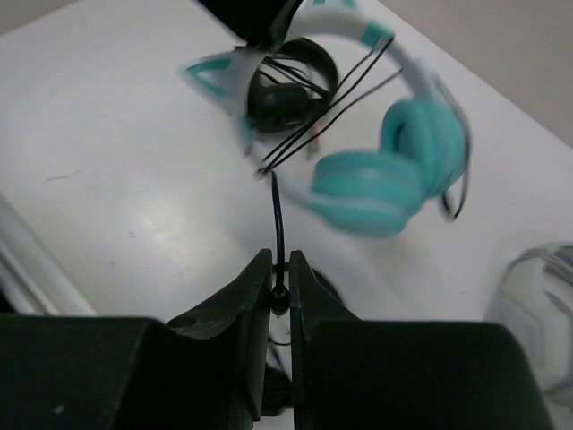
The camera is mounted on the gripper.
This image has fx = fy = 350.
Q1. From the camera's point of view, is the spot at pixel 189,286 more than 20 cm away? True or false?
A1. True

